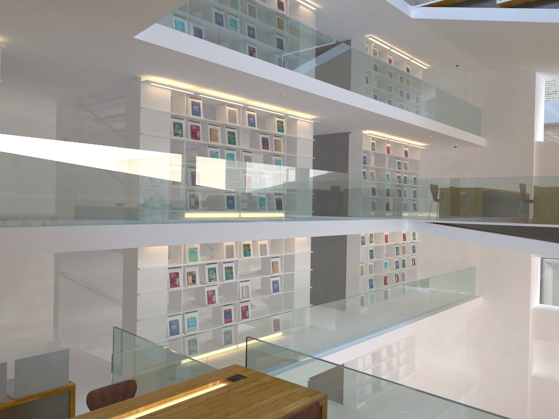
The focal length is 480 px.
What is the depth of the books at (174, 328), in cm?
665.7
